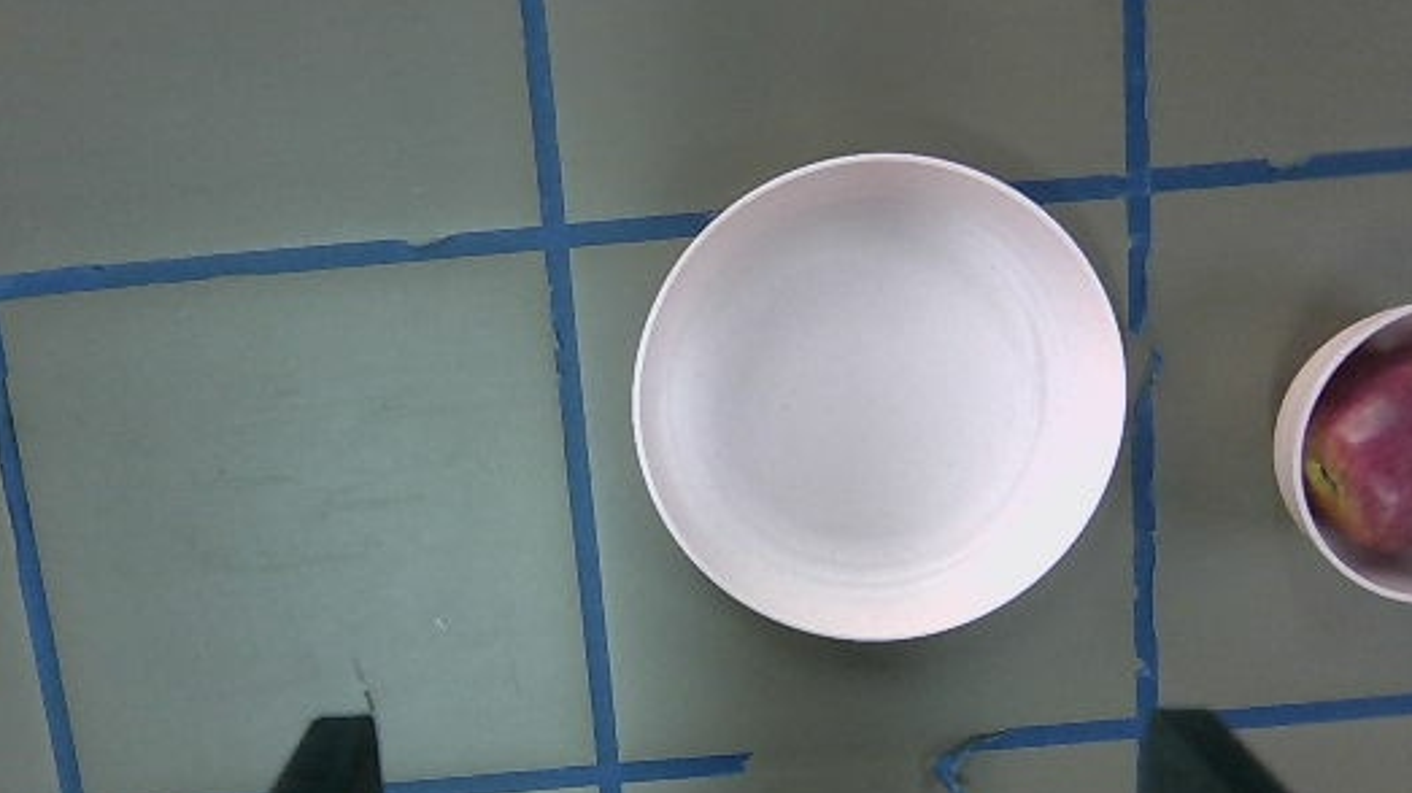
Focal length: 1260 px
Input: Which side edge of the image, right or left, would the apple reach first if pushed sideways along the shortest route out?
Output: right
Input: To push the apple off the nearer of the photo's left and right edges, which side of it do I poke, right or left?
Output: left
